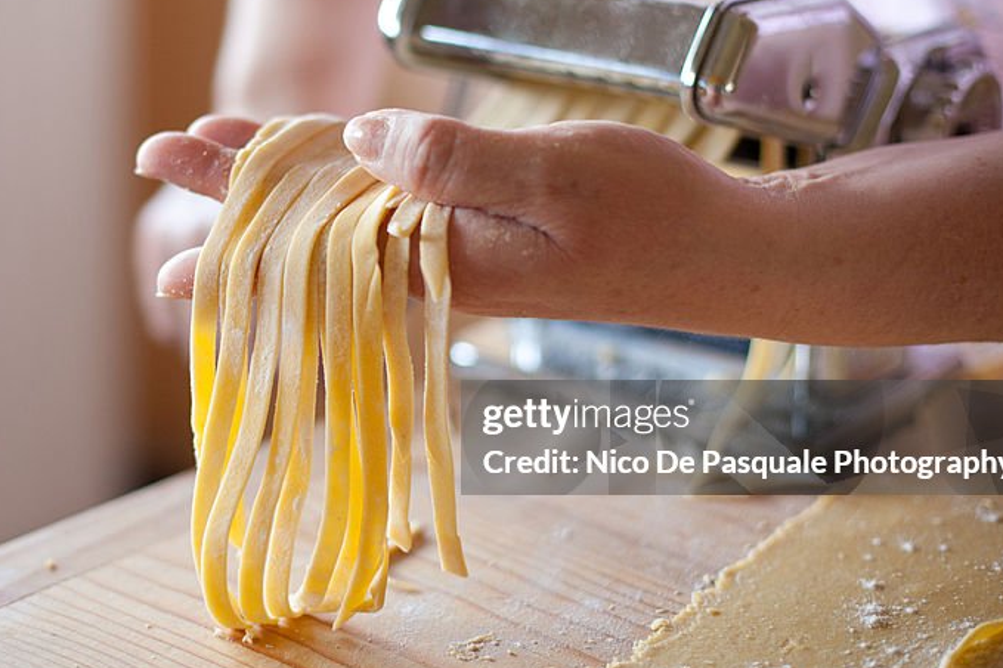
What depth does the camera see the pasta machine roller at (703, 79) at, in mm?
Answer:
It's roughly 693 millimeters from the lens.
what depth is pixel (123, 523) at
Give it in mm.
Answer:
Pixel (123, 523) sits about 746 millimeters away.
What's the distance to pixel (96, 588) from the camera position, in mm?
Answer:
Roughly 698 millimeters from the viewpoint.
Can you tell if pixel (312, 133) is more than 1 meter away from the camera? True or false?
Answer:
False
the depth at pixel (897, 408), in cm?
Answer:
It's about 79.4 centimeters away.
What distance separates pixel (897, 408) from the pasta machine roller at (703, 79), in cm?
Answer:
Around 16.7 centimeters.
